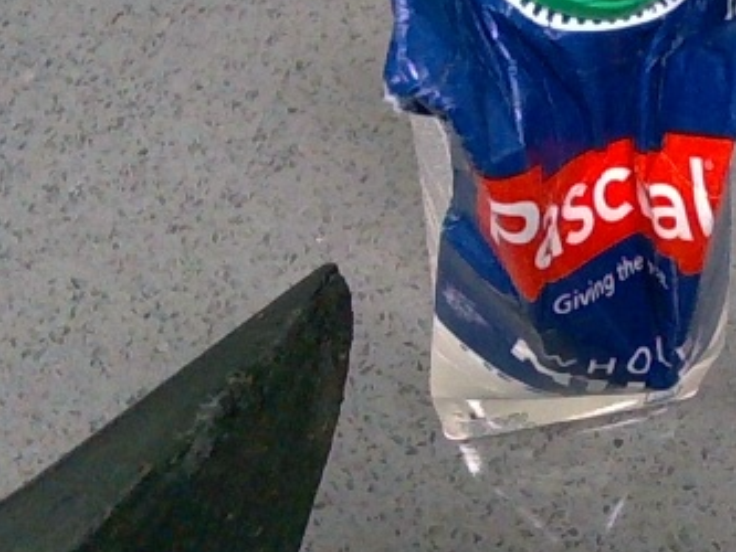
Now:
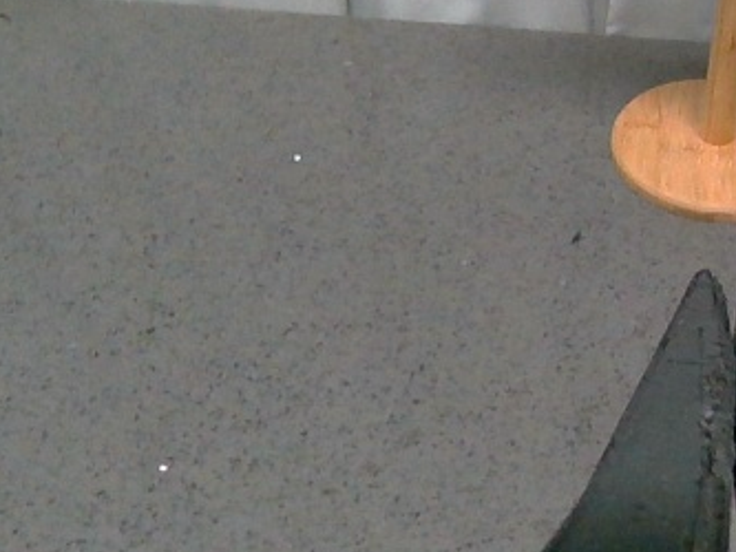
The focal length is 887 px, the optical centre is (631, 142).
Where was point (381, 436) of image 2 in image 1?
[242, 155]
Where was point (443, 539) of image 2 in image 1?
hidden
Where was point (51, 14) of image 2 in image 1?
out of view
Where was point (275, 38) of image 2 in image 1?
out of view
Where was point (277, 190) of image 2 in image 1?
out of view
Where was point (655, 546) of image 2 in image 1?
on the gripper
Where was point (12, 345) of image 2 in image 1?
out of view
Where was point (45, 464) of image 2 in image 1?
out of view
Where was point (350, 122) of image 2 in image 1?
out of view
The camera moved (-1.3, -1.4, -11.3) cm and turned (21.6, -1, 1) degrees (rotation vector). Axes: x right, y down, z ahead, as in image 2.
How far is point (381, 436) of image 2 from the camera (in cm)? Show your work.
Match in image 1: (242, 155)
Lens distortion: small
With the camera's turn undone = (242, 155) rotated by (-21.6, 1, -1) degrees = (233, 514)
Shift in x = 233 − 381 = -148 px
Pixels from centre = 233 − 631 = -398 px
Depth = (focal length × move right − pixels from centre × move ahead) / shift = (887 × (-1.3) − (-398) × (-11.3)) / (-148) = (-1153.1 − 4497.4) / (-148) = -5650.5 / (-148) = 38.2 cm
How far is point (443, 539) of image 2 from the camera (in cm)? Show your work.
Match in image 1: hidden, so can't triangulate
Depth ≈ 34.7 cm
